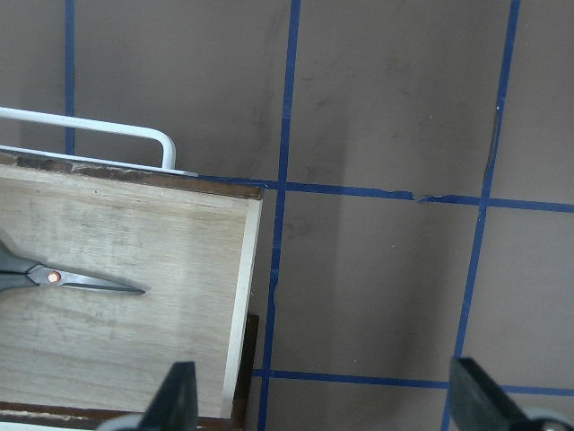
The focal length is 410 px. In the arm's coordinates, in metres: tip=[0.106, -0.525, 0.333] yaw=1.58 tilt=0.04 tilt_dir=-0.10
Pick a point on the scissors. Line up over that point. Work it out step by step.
Scissors: pixel (19, 271)
Where the gripper would land: (300, 228)
Gap right in the picture ≈ -0.249 m
Gap up in the picture ≈ -0.013 m
Picture right, in the arm's axes = (cos(yaw), sin(yaw)) = (cos(1.58), sin(1.58)) = (-0.009, 1.000)
Picture up, in the arm's axes = (-sin(yaw), cos(yaw)) = (-1.000, -0.009)
Move = gap right × picture right + gap up × picture up = -0.249 × (-0.009, 1.000) + (-0.013) × (-1.000, -0.009) = (0.015, -0.249) m
Target = tip + move = (0.106, -0.525) + (0.015, -0.249) = (0.121, -0.774) m
Distance to move = √(0.015² + (-0.249)²) = 0.249 m
Lined up already (within 0.02 m)? 0.249 ≥ 0.02, so no
